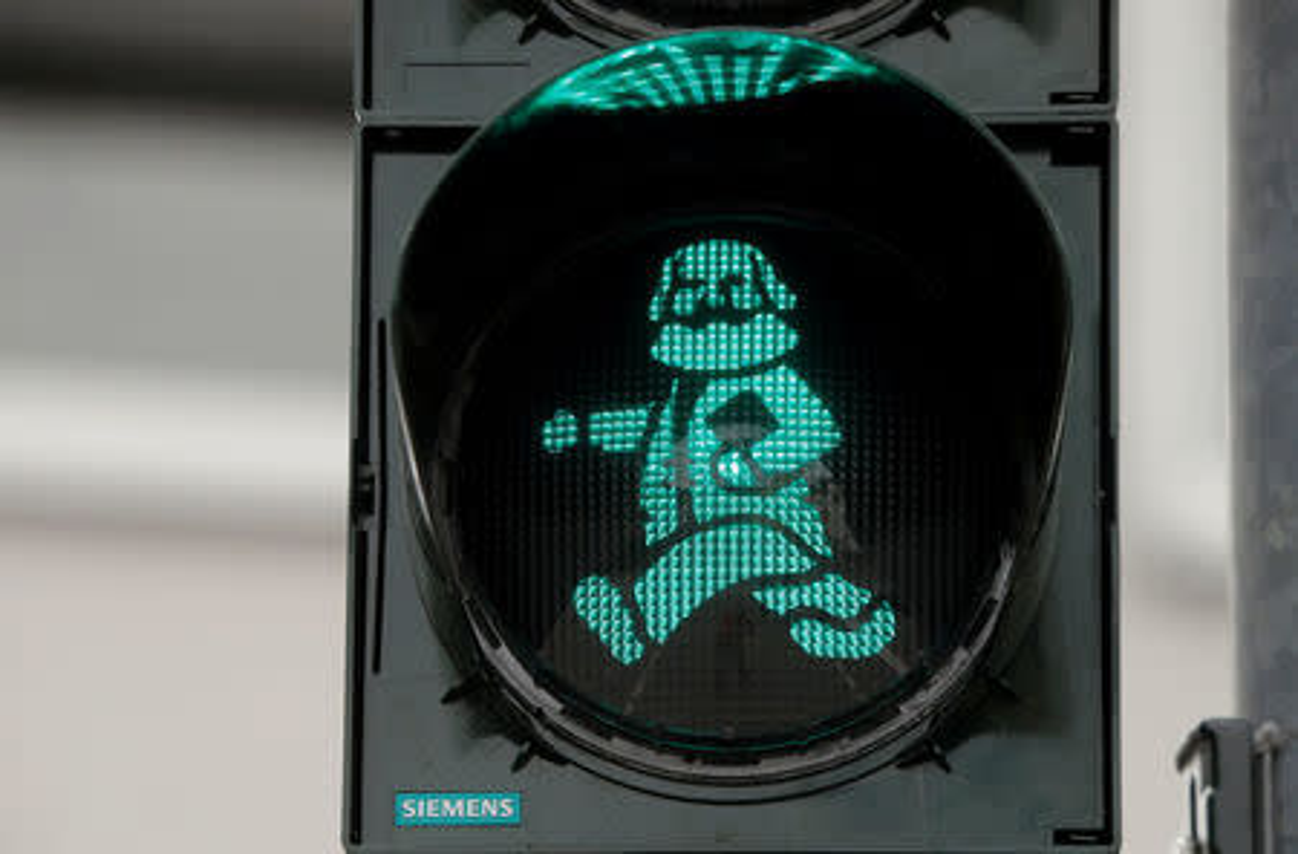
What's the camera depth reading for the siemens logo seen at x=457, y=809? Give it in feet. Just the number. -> 4
